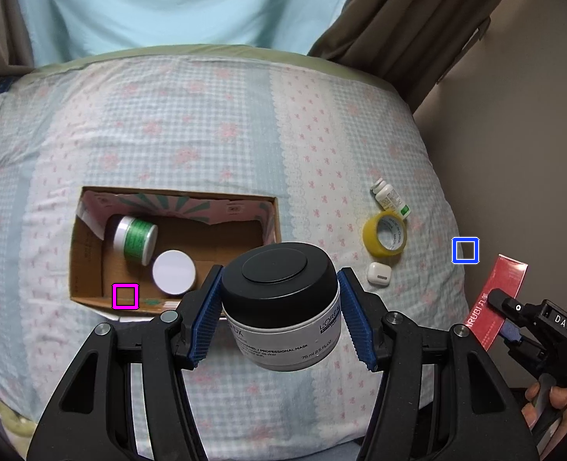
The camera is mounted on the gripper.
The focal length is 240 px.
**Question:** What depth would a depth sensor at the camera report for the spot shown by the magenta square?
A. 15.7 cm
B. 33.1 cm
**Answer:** B

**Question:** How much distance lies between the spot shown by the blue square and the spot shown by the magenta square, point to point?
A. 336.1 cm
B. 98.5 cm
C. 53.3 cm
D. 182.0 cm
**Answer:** B

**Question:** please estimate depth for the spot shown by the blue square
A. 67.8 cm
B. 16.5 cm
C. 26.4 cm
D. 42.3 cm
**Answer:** A

